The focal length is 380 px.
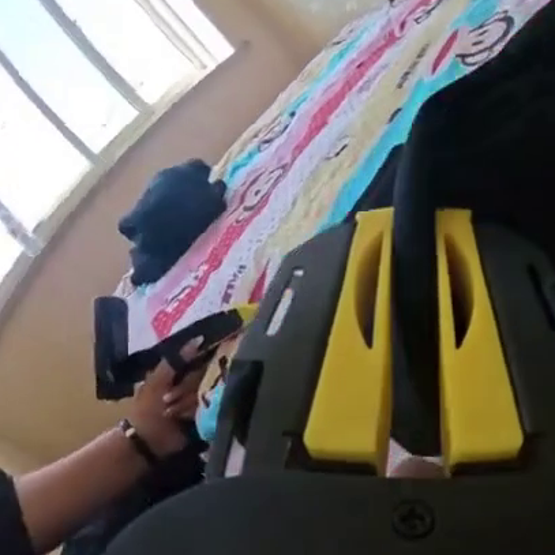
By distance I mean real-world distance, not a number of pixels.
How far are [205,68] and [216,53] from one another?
107 mm

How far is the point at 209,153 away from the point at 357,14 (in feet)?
3.104

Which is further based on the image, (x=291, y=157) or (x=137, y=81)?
(x=137, y=81)

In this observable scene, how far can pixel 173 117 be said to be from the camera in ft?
5.500

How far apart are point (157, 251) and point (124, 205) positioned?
0.833m

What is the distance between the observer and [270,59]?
184.8 cm

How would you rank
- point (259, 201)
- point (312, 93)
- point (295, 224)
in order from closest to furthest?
point (295, 224), point (259, 201), point (312, 93)

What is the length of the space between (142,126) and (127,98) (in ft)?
0.582

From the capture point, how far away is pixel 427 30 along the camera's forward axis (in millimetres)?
705

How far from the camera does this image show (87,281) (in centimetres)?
157.3

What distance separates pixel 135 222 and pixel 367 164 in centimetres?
65.7

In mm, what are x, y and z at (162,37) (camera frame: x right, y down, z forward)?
(-683, -1185, 1789)

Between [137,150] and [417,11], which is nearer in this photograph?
[417,11]

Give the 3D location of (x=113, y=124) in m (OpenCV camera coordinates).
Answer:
(-0.801, -0.659, 1.695)

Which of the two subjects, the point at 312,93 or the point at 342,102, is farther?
the point at 312,93

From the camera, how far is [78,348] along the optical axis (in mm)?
1546

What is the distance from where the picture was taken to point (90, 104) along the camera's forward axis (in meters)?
1.635

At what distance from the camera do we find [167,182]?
0.921 meters

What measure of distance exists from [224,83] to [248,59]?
19.9 cm

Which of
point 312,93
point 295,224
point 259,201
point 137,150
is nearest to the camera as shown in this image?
point 295,224

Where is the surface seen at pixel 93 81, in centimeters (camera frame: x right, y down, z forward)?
(-92.8, -84.9, 163.1)

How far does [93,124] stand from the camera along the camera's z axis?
64.93 inches

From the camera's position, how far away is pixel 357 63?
37.31 inches
